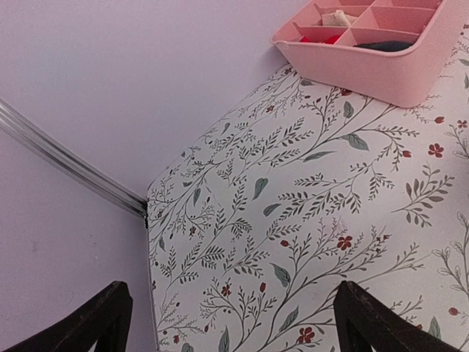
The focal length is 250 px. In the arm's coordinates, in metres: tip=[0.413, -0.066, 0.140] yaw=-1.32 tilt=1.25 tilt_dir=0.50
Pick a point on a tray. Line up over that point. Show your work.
Tray: at (399, 78)
Going straight down, the gripper lands at: (329, 318)
Gap right in the image ≈ 0.141 m
Gap up in the image ≈ 0.170 m
Image right, in the arm's axes = (cos(yaw), sin(yaw)) = (cos(-1.32), sin(-1.32)) = (0.248, -0.969)
Image up, in the arm's axes = (-sin(yaw), cos(yaw)) = (0.969, 0.248)
Move = gap right × image right + gap up × image up = 0.141 × (0.248, -0.969) + 0.170 × (0.969, 0.248) = (0.200, -0.094) m
Target = tip + move = (0.413, -0.066) + (0.200, -0.094) = (0.613, -0.160) m
Distance to move = √(0.200² + (-0.094)²) = 0.221 m
Lined up before moving (within 0.02 m)? 0.221 ≥ 0.02, so no
